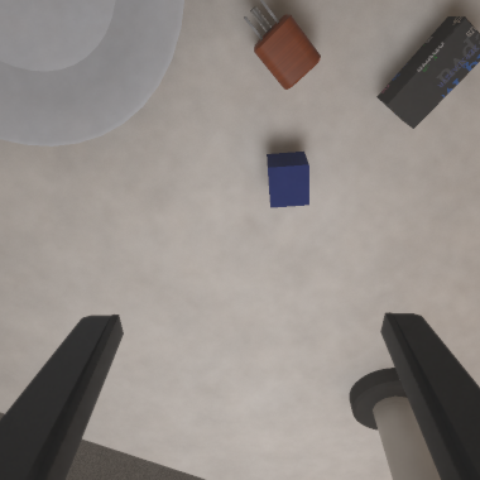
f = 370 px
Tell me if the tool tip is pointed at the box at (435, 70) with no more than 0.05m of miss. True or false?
false

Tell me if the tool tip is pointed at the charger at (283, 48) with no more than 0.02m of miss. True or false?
false

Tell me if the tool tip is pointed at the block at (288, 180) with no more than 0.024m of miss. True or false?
false

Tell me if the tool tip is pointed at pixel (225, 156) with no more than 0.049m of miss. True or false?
true

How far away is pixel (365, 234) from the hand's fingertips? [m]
0.252m

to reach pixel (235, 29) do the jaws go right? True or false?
false

